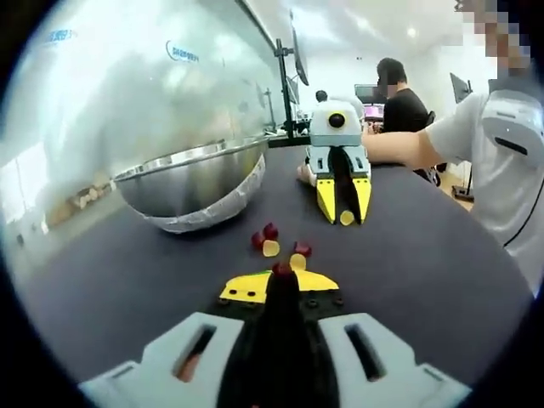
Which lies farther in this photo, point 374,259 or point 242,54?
point 242,54

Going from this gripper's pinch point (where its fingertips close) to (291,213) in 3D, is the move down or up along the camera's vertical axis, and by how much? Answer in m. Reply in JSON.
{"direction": "up", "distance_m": 0.031}

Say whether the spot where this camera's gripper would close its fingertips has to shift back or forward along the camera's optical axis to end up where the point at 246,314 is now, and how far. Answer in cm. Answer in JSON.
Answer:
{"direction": "back", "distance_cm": 5.9}

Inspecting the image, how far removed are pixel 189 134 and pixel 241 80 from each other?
2.685ft

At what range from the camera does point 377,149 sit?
34.4 centimetres

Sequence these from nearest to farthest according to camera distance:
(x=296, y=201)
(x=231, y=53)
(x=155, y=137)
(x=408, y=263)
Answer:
(x=408, y=263) < (x=296, y=201) < (x=155, y=137) < (x=231, y=53)

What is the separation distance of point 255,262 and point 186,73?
887 millimetres

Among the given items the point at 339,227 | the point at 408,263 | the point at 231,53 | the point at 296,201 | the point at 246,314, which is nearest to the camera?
the point at 246,314

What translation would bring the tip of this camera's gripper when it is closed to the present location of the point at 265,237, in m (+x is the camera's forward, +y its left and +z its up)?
(0.044, 0.009, 0.013)

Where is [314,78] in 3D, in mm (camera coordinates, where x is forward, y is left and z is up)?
(2926, -738, 2356)

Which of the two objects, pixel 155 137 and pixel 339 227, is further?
pixel 155 137

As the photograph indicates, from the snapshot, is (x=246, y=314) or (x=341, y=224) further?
(x=341, y=224)

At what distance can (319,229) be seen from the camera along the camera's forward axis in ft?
0.607

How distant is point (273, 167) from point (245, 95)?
1193mm

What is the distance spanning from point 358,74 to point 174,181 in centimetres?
390.8

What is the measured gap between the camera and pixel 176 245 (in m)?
0.180

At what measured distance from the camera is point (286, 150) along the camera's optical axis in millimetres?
714

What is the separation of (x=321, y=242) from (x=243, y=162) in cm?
10.3

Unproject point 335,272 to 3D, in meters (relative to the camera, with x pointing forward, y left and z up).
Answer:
(0.126, -0.045, -0.058)

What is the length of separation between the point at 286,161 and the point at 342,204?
0.312 m

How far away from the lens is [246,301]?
7.5cm

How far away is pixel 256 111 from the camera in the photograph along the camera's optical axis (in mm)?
1619

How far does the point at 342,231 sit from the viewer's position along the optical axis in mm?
174

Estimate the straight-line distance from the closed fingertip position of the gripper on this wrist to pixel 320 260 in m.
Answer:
0.043

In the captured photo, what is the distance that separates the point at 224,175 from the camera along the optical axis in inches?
5.61

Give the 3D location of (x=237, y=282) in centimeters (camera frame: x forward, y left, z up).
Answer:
(9.0, 2.2, -4.7)

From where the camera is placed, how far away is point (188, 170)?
0.122 m
